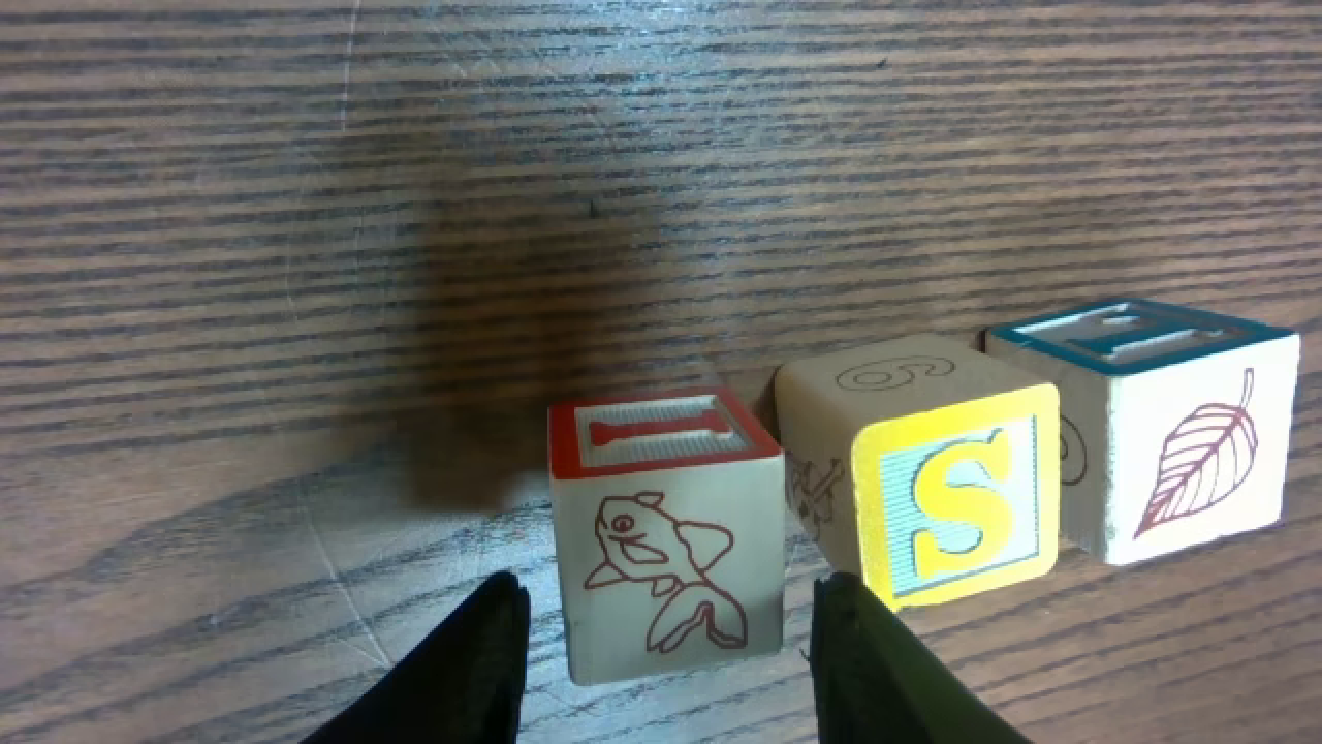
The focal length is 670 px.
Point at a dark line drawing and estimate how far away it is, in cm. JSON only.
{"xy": [889, 373], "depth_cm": 10.0}
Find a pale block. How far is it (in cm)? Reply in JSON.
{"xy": [1172, 375], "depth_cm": 9.0}
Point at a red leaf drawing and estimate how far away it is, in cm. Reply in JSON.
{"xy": [1209, 451], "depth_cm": 9.4}
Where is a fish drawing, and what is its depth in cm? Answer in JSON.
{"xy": [664, 550], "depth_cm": 8.4}
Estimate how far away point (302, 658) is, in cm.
11.3
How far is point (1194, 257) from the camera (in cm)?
12.1
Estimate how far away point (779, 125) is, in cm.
10.2
